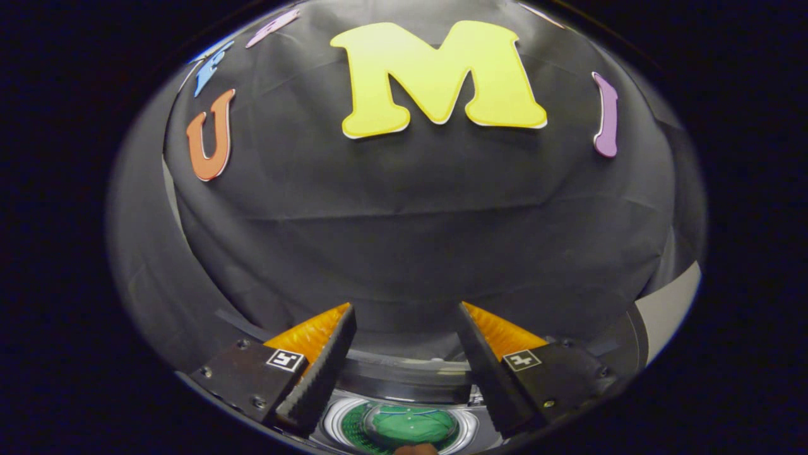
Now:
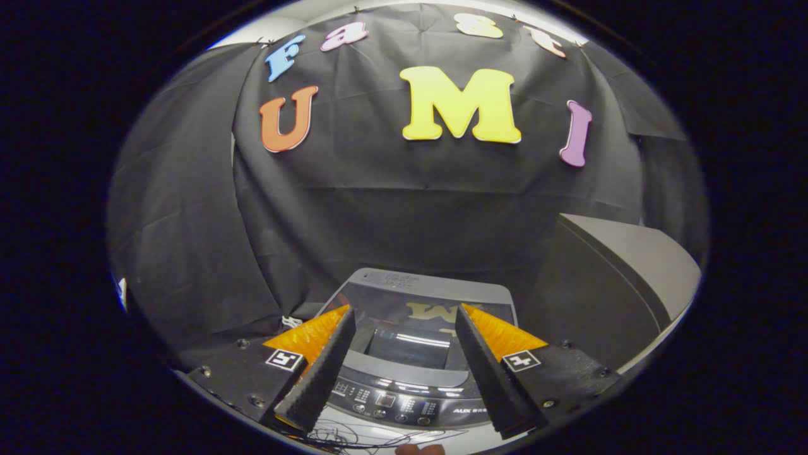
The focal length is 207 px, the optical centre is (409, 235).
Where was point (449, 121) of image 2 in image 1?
[421, 96]
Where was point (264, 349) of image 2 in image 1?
on the gripper
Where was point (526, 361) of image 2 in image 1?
on the gripper
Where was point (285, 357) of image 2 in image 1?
on the gripper
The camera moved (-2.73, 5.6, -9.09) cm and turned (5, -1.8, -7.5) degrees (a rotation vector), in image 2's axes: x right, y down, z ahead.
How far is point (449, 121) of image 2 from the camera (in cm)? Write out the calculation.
In image 1: (421, 96)
Lens distortion: too large to triangulate
Estimated depth ≈ 37.0 cm
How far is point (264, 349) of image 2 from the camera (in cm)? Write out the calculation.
In image 1: it moves with the camera, so can't triangulate
Estimated depth ≈ 6.4 cm
